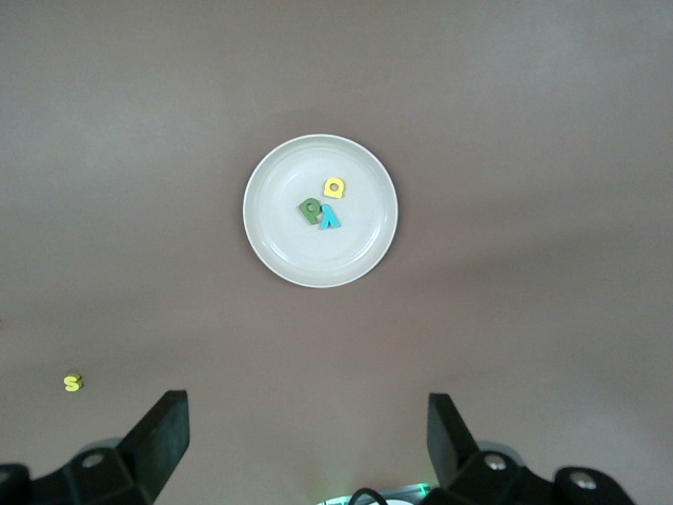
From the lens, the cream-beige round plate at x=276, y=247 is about 55 centimeters away.
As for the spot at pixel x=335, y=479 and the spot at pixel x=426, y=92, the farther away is the spot at pixel x=335, y=479.
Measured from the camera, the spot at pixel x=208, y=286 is 57 centimeters away.
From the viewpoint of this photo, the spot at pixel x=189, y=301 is 57 centimeters away.
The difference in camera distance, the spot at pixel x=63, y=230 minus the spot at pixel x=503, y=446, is -10 centimeters.
